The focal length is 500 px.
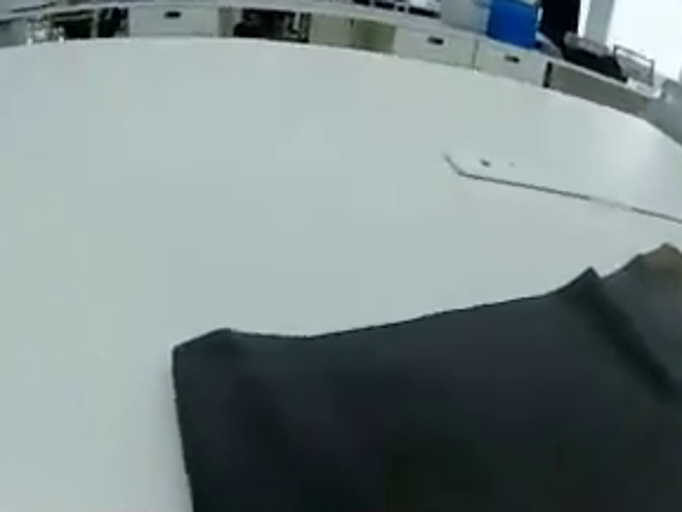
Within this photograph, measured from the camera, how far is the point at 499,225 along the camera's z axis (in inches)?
12.14

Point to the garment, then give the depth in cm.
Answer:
(466, 430), 15.4 cm

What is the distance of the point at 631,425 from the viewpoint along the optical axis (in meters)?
0.168

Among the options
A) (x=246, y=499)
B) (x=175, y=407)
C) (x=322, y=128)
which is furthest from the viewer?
(x=322, y=128)

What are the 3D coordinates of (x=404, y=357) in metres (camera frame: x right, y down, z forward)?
(0.024, 0.036, 0.179)

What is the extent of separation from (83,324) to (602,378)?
0.706ft

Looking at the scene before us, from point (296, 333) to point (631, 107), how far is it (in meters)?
3.041

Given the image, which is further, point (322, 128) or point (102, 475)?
point (322, 128)

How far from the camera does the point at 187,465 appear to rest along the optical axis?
12.2cm

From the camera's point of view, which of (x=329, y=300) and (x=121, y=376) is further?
(x=329, y=300)

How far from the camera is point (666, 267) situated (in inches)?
11.87

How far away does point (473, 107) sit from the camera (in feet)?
1.977

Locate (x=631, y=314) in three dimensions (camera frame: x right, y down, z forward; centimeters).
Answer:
(16.1, 2.7, 23.9)

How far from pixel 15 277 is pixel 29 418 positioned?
0.285 ft

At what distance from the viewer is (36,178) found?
275mm

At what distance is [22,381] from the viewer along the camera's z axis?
141 mm

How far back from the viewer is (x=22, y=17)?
168.2 centimetres

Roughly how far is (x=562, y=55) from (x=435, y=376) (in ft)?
9.235
